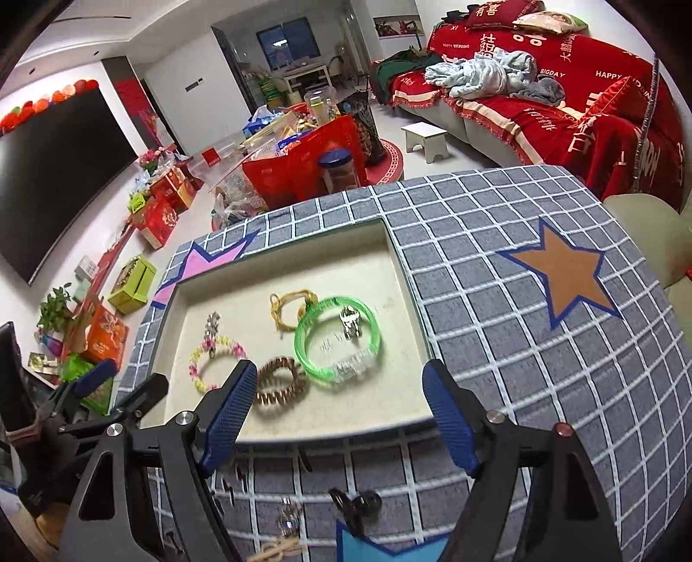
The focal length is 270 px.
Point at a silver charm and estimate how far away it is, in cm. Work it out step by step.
Pixel: (349, 317)
Edges: (348, 305), (353, 337)
Size in the image = √((353 − 348)² + (337 − 305)²) = 32 px
Actual size ≈ 3.0 cm
Depth = focal length × actual size / size in the image = 270 × 3.0 / 32 = 25.3 cm
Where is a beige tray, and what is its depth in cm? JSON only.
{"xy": [349, 260], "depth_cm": 29.9}
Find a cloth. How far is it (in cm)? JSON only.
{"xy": [462, 82], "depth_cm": 94.7}
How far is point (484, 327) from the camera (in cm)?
20.8
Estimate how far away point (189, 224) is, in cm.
192.9
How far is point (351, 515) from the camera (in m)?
0.144
